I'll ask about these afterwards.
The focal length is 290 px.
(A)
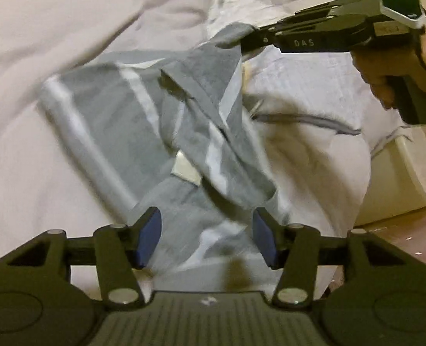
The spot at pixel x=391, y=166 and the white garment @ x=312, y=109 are 0.587 metres apart.
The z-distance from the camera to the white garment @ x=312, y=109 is 0.404 metres.
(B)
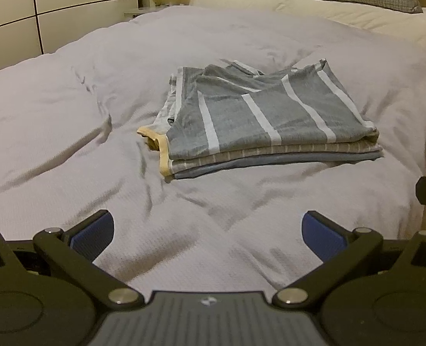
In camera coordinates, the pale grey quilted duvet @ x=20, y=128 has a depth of 0.499 metres.
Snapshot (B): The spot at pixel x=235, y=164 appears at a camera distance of 0.358 metres.
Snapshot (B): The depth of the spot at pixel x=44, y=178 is 0.372 metres.
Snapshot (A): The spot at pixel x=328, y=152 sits 0.422 metres from the camera.
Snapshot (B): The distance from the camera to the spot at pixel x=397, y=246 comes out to 0.082 metres.
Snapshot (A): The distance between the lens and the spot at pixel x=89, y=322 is 0.052 metres.
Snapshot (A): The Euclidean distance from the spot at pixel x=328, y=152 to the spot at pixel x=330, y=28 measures 0.247 metres.
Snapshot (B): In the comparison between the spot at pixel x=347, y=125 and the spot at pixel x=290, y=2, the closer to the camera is the spot at pixel x=347, y=125.
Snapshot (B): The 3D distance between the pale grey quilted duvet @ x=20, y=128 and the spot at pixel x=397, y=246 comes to 0.636 metres.
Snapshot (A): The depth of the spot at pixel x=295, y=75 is 0.412 metres.
